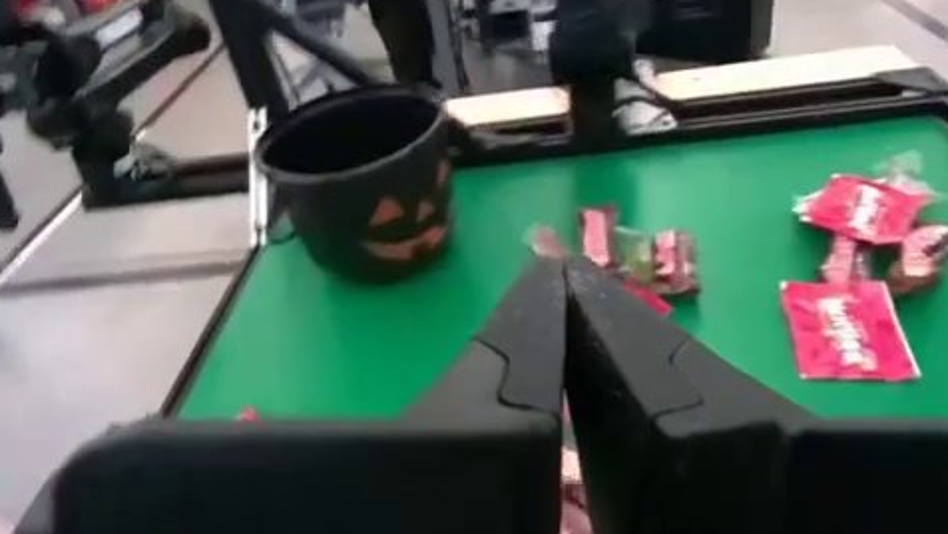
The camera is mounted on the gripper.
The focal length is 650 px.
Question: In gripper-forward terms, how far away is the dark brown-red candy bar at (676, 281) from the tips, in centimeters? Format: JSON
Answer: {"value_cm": 35.1}

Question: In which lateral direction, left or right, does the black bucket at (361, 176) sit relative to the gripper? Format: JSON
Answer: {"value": "left"}

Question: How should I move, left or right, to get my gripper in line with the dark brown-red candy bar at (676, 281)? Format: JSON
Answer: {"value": "right"}

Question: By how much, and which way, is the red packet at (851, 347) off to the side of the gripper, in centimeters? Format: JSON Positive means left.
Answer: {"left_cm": -23.7}

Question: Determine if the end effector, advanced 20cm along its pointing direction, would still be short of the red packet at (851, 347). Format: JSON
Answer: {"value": true}

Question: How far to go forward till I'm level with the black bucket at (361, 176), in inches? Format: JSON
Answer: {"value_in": 14.8}

